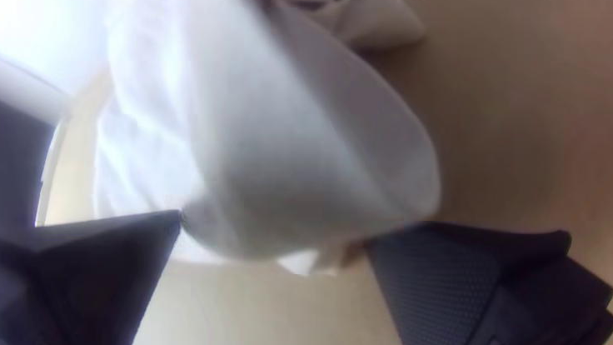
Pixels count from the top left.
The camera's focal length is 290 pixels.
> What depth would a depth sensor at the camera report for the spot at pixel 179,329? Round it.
approx. 16 cm
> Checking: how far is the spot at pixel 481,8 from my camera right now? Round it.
approx. 12 cm
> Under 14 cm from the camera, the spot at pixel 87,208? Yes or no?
no
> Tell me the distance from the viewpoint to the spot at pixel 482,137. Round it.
approx. 11 cm
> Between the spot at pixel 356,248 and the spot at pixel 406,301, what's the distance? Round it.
approx. 4 cm
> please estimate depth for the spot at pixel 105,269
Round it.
approx. 6 cm
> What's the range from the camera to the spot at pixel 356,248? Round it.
approx. 12 cm
